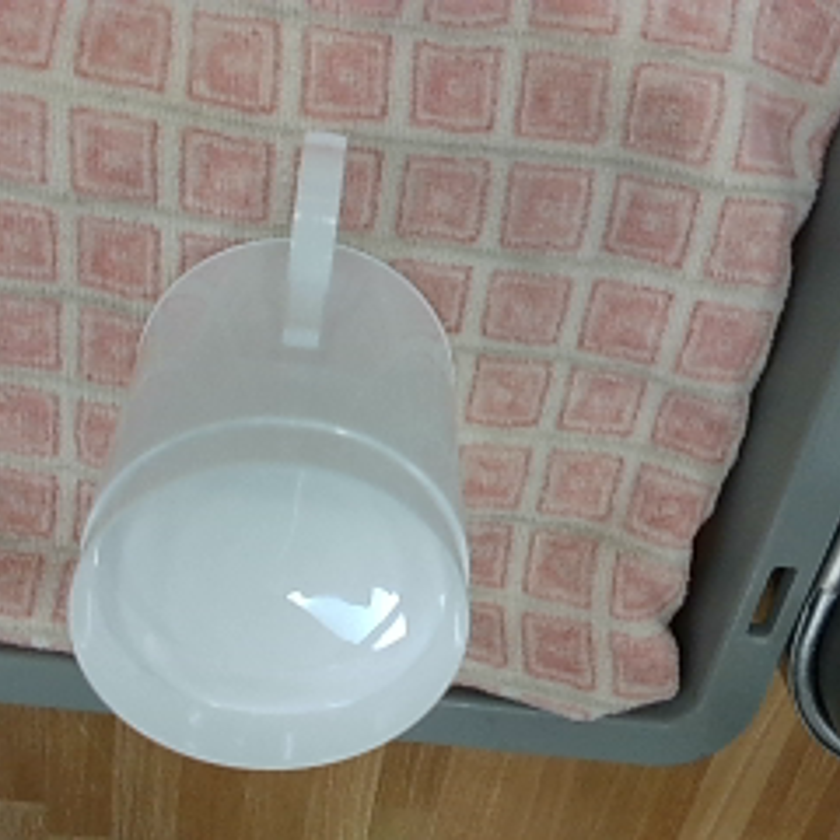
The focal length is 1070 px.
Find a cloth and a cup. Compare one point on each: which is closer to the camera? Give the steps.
Cloth: at (589, 173), depth: about 22.4 cm
Cup: at (271, 607), depth: about 18.2 cm
Compare the depths: 18.2 < 22.4
Closer to the camera: cup
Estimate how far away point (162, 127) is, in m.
0.213
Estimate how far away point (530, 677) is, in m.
0.260
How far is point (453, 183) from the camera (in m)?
0.222
